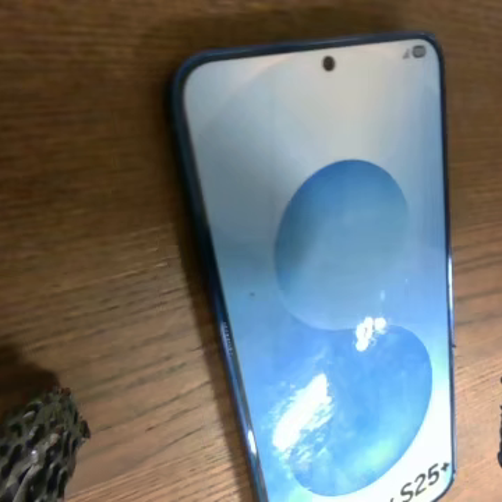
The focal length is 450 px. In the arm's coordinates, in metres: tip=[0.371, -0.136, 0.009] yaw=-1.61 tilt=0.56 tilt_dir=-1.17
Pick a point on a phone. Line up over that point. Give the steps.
Phone: pixel (310, 119)
Spot straight below the gripper: (249, 373)
Offset right in the image ≈ 0.017 m
Offset up in the image ≈ 0.061 m
Image right, in the arm's axes = (cos(yaw), sin(yaw)) = (cos(-1.61), sin(-1.61)) = (-0.039, -0.999)
Image up, in the arm's axes = (-sin(yaw), cos(yaw)) = (0.999, -0.039)
Move = offset right × image right + offset up × image up = 0.017 × (-0.039, -0.999) + 0.061 × (0.999, -0.039) = (0.060, -0.019) m
New position = tip + move = (0.371, -0.136) + (0.060, -0.019) = (0.431, -0.155) m
Distance to move = √(0.060² + (-0.019)²) = 0.063 m
Already lined up (within 0.02 m)? 0.063 ≥ 0.02, so no
